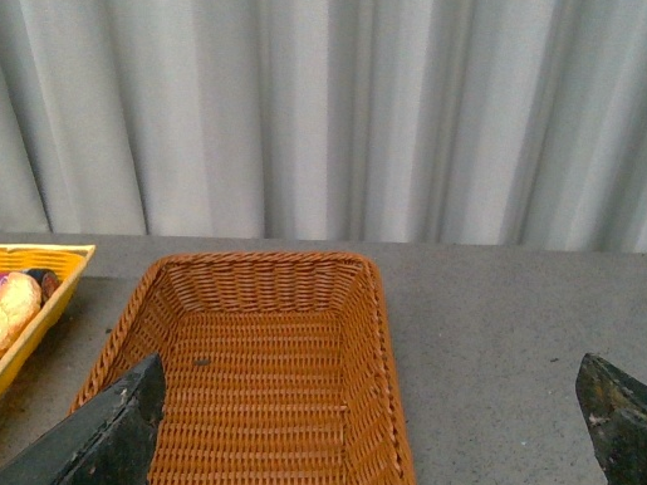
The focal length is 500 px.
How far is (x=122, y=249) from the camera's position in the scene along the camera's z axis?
0.700 meters

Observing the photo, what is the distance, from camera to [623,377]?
88 mm

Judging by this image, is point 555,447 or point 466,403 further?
point 466,403

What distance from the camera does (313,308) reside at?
0.556m

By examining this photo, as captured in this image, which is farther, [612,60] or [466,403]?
[612,60]

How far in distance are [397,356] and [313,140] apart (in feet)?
0.996

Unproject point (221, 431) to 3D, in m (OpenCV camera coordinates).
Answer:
(-0.084, 0.156, 0.408)

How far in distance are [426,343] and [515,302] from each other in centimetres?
14.7

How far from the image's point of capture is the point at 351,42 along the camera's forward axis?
61.5 cm

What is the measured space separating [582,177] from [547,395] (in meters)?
0.336

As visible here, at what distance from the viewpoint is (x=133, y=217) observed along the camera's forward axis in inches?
28.28

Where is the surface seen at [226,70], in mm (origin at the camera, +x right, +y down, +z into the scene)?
(-117, -207, 606)

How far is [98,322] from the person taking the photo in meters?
0.556

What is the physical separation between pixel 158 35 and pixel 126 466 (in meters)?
0.600

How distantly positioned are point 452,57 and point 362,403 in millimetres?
443

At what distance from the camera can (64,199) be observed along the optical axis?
0.709 meters

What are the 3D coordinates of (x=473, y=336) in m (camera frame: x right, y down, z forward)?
(0.162, 0.102, 0.542)

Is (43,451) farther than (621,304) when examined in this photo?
No

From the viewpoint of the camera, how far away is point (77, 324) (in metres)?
0.552

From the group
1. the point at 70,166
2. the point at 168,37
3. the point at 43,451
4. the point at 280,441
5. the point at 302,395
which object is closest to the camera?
the point at 43,451

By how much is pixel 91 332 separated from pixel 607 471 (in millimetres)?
548

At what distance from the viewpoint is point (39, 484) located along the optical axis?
64 mm

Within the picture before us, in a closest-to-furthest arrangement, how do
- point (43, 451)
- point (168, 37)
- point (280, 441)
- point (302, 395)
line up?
point (43, 451) < point (280, 441) < point (302, 395) < point (168, 37)
